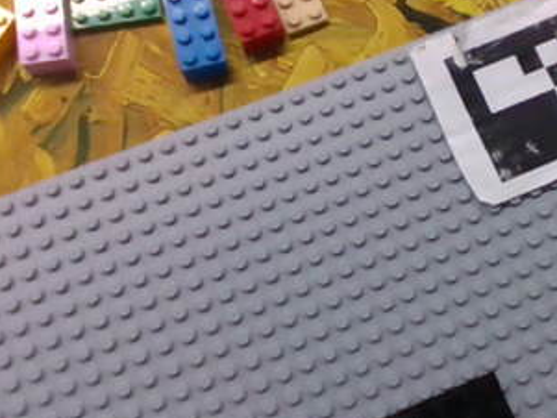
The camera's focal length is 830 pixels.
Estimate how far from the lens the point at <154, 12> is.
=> 12.0in
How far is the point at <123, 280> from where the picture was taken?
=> 11.2in
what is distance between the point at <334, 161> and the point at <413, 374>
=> 3.0in
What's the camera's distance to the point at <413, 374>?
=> 10.5in
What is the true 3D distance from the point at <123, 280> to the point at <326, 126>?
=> 3.3in
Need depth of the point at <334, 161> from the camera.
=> 11.4in
